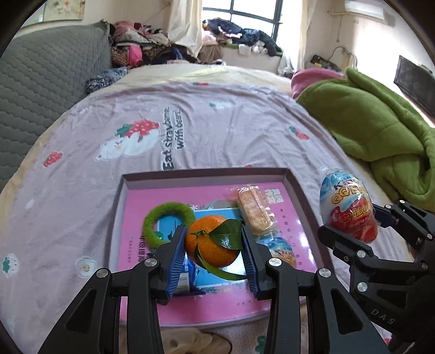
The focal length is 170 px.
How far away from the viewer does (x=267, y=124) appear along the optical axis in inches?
17.40

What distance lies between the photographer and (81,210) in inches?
8.68

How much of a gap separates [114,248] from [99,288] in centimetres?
16.8

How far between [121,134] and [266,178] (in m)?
0.35

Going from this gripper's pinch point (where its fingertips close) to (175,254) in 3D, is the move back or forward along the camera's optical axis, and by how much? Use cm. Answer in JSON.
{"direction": "back", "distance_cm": 4.6}

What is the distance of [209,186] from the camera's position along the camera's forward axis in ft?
0.93

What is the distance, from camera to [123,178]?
0.25 m

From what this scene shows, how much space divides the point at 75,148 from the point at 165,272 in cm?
43.9

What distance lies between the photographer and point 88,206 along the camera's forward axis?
0.747 feet

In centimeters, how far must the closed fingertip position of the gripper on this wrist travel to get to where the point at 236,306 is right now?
12.0

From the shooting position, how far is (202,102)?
497 millimetres

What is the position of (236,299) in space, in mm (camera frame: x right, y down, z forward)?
(28, 139, 173)

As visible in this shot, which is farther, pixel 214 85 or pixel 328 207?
pixel 214 85

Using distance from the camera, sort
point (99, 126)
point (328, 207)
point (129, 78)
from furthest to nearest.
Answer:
point (129, 78) → point (99, 126) → point (328, 207)

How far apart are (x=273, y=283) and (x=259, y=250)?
2.6 cm

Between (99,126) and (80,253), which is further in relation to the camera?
(99,126)

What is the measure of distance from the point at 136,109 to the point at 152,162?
275mm

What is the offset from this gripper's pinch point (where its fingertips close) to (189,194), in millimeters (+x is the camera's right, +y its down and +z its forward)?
(-40, -22, 139)

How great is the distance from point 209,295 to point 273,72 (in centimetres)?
298.1

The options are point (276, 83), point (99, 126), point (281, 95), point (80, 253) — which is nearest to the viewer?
point (80, 253)

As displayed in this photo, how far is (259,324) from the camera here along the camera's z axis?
0.15 m

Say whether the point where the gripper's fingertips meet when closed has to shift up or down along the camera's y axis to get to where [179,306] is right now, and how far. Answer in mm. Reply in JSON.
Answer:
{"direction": "down", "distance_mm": 108}

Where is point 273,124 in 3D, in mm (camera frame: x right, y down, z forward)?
(170, -181, 445)

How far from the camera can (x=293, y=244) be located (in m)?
0.23

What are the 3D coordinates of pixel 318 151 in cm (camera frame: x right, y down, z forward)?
(28.7, -9.8, 39.5)

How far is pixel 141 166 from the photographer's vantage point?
11.86 inches

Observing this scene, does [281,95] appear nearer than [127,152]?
No
